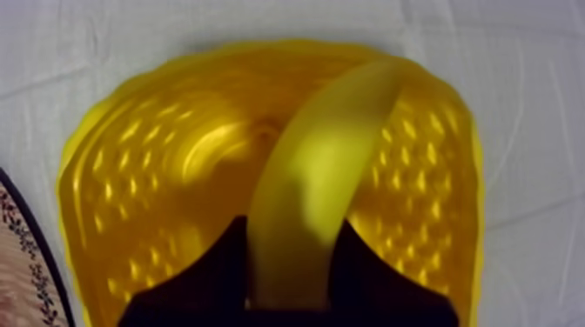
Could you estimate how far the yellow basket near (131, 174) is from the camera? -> 6.2 inches
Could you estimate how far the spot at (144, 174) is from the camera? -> 6.7 inches
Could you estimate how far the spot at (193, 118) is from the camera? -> 7.6 inches
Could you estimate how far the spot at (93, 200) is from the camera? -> 5.1 inches
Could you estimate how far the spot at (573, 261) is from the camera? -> 10.9 inches
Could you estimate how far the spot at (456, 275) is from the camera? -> 6.0 inches
